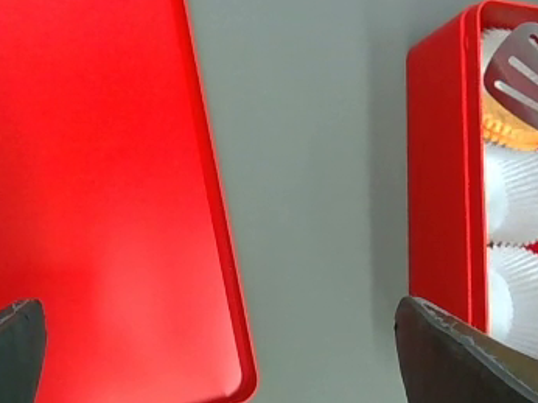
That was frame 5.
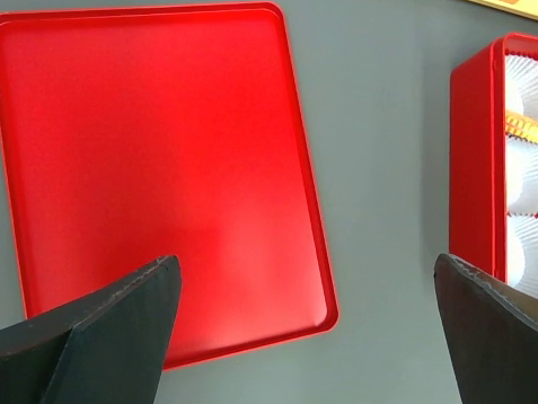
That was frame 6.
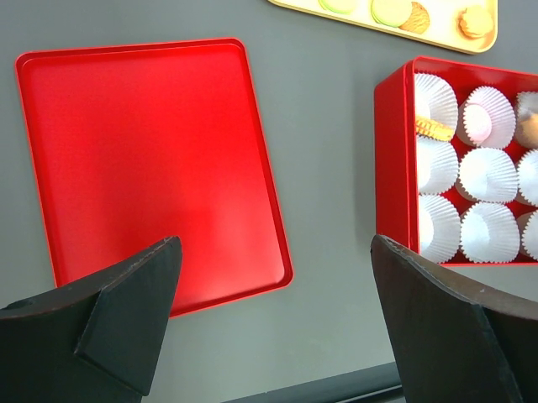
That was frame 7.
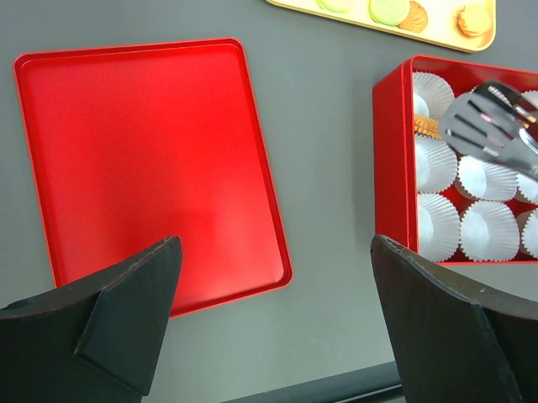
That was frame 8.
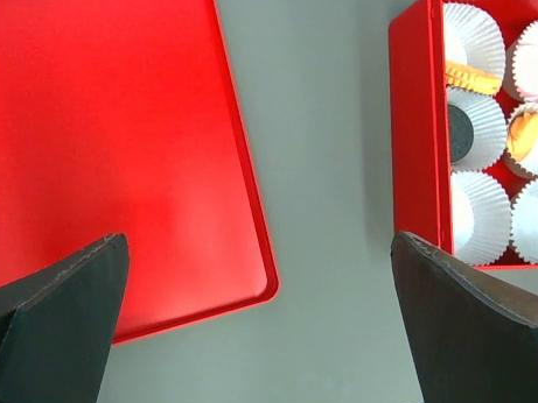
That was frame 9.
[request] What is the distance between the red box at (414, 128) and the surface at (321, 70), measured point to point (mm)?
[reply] ~81 mm
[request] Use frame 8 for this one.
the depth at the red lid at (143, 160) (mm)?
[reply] ~299 mm
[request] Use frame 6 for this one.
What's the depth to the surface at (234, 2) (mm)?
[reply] ~325 mm
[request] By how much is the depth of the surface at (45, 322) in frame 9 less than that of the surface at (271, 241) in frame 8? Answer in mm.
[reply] 229 mm
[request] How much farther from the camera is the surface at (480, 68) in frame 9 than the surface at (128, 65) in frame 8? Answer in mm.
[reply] 56 mm
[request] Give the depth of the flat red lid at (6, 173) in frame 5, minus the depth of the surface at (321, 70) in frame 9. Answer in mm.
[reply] -49 mm
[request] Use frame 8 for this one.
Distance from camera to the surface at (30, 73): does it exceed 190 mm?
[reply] yes
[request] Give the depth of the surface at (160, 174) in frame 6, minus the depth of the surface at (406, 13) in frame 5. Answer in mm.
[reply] -83 mm
